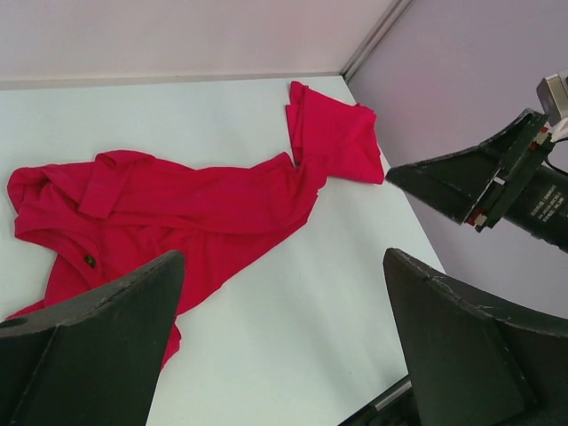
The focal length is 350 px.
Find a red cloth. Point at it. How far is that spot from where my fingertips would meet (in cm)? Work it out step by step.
Where the fingertips would meet: at (282, 257), depth ≈ 14.9 cm
Red cloth: at (111, 212), depth ≈ 53.9 cm
Forward = object depth - fingertip depth = 53.9 - 14.9 = 39.0 cm
Right of the fingertips ≈ -27.3 cm
Down from the fingertips ≈ -2.3 cm
Total distance = √(forward² + right² + down²) = √(39.0² + (-27.3)² + (-2.3)²) = 47.7 cm
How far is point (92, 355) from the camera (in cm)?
7.9
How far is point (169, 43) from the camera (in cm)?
63.6
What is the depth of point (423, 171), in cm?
30.9
